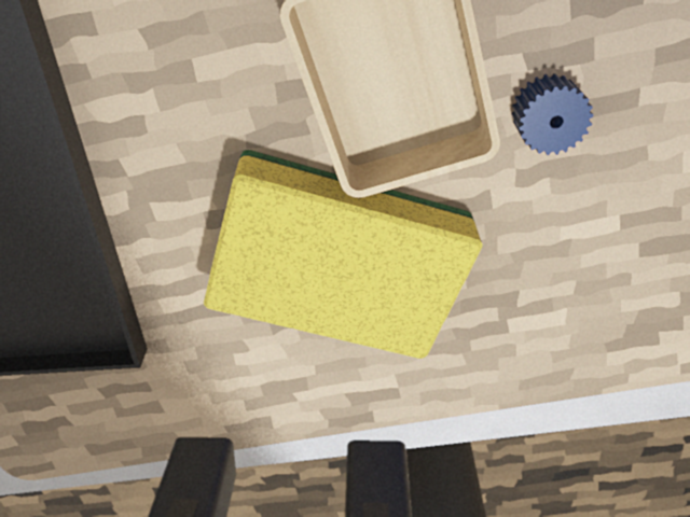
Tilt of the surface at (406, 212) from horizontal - 90°
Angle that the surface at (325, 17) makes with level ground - 0°
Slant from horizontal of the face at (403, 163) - 90°
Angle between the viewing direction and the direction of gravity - 33°
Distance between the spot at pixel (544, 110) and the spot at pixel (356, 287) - 4 inches
